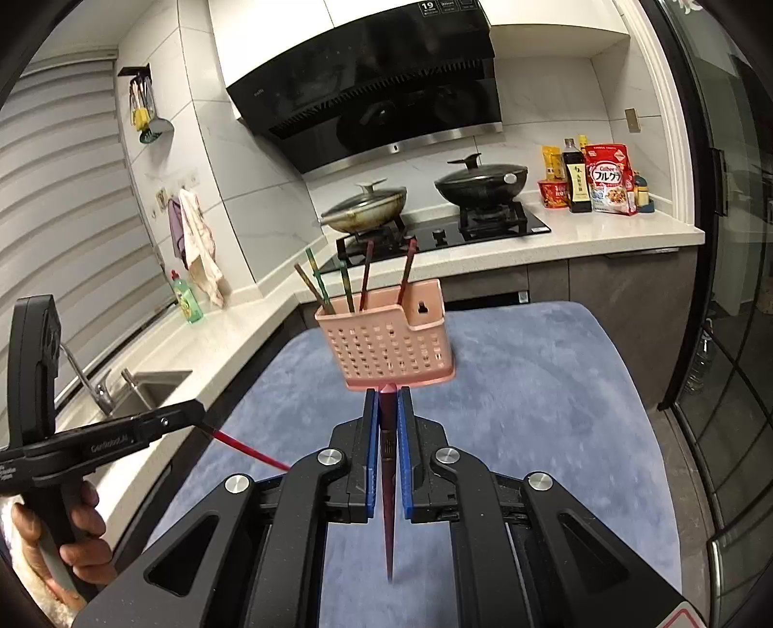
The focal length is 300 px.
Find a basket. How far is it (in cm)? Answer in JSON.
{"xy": [390, 343], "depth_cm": 43.1}
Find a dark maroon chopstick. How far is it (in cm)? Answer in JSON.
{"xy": [368, 253], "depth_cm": 42.9}
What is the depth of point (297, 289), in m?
0.901
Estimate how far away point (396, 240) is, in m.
1.019
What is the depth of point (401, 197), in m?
0.954
